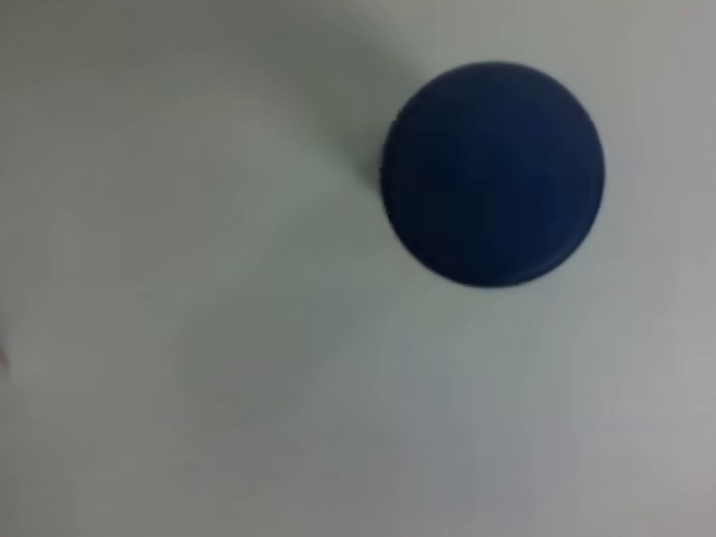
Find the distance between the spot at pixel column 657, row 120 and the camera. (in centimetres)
About 36.4 cm.
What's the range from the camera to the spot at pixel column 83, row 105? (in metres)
Depth: 0.373 m.
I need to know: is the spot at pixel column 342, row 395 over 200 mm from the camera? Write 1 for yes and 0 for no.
1
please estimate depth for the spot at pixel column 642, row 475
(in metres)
0.380 m from the camera.
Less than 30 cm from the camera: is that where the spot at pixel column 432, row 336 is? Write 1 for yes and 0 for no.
0
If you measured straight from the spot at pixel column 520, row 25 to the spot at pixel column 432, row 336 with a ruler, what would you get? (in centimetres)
Best guess: 13.3 cm.
